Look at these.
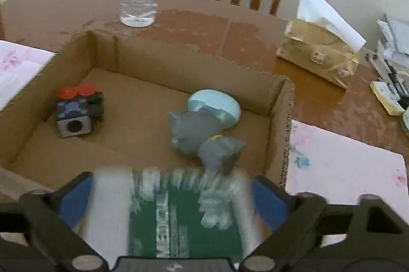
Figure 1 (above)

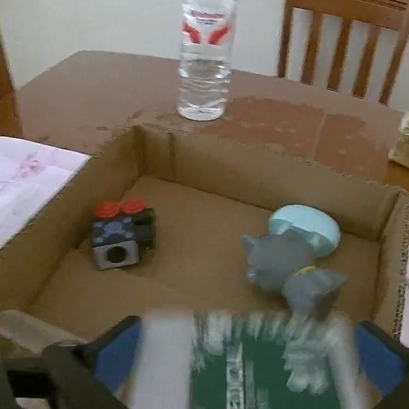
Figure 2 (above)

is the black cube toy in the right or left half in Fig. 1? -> left
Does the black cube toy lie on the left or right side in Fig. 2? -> left
